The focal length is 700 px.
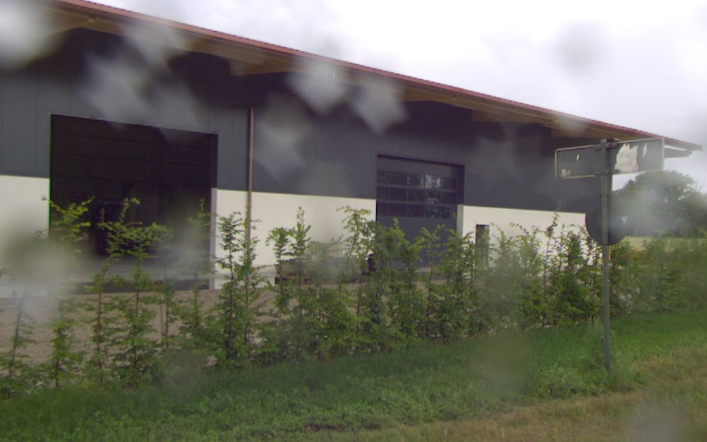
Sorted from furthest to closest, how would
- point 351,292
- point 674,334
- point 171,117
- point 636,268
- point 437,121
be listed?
1. point 437,121
2. point 171,117
3. point 636,268
4. point 674,334
5. point 351,292

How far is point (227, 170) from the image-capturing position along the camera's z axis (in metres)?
26.3

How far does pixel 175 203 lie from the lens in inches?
1902

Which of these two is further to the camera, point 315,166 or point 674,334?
point 315,166

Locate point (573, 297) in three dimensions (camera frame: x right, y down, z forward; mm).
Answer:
(3899, 1312, 12357)

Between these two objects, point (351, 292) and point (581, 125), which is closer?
point (351, 292)

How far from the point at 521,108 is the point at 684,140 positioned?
589 inches

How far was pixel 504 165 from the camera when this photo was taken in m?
37.1

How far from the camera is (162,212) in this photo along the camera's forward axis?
44.8m

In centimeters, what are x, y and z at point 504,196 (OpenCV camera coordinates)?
(800, -124, 3715)

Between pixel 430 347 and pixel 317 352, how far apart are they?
168 centimetres

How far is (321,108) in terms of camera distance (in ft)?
95.8

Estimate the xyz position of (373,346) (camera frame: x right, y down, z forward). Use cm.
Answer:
(27, 159, 919)

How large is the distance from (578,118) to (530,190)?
22.9 ft

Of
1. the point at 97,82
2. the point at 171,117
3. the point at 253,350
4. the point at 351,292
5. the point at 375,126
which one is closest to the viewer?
the point at 253,350

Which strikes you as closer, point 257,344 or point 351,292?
point 257,344

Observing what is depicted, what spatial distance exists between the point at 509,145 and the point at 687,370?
2948 cm

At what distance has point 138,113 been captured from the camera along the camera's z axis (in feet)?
79.1

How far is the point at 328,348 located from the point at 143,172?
41171mm

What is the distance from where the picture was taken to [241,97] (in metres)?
26.7

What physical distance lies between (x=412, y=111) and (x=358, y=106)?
331cm

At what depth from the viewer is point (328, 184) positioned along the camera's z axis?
2948 centimetres

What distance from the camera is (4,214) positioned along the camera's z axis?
2137cm
